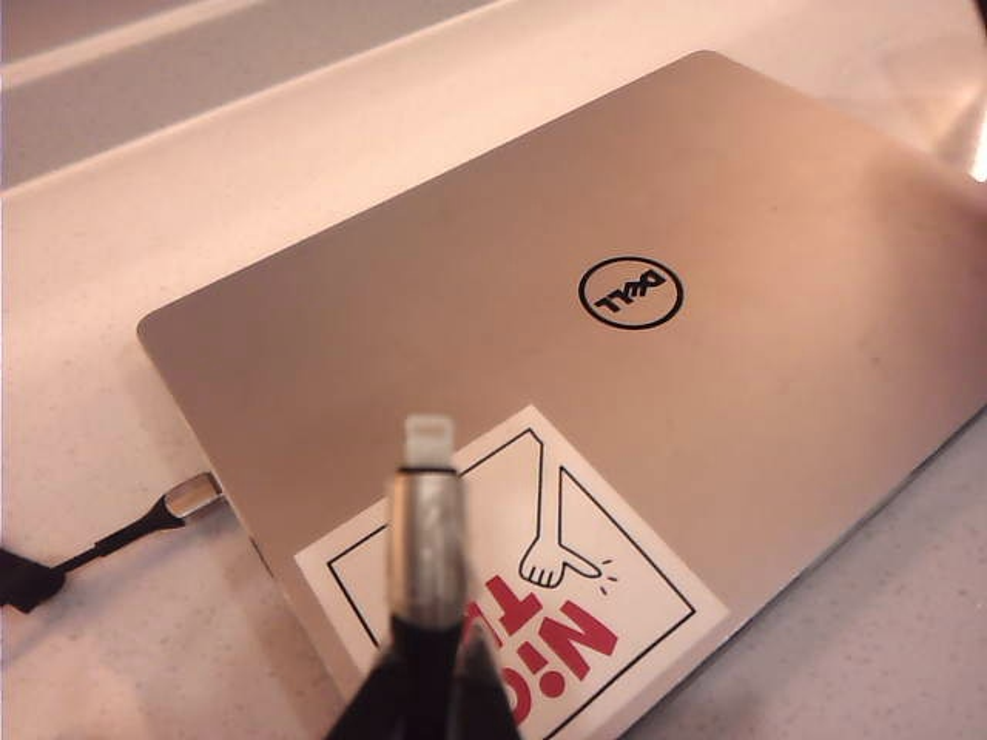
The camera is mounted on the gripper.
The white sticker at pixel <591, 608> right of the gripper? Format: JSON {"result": true}
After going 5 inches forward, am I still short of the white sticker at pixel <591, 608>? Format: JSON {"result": false}
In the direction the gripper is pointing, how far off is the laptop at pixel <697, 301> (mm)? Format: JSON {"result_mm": 182}
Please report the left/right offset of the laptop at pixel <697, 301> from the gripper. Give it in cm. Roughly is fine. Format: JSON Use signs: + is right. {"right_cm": 8}
